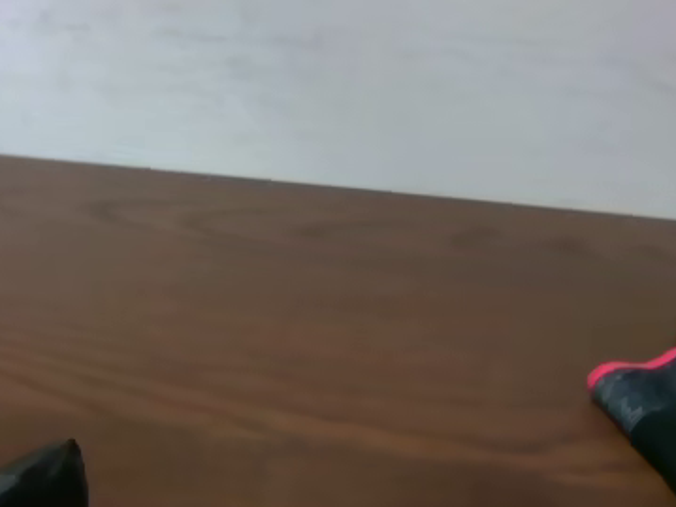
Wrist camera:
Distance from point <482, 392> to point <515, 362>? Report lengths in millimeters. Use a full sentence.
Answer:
The distance from point <515, 362> to point <482, 392> is 37 mm.
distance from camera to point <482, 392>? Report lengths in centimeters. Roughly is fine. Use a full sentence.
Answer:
The distance between the lens and point <482, 392> is 36 cm.
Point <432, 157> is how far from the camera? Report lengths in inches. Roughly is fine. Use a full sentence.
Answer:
In this image, the depth of point <432, 157> is roughly 23 in.
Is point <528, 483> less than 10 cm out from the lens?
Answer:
No.
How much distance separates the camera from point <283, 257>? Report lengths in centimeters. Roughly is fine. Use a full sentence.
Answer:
The estimated depth of point <283, 257> from the camera is 50 cm.
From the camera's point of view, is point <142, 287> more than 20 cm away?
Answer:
Yes.
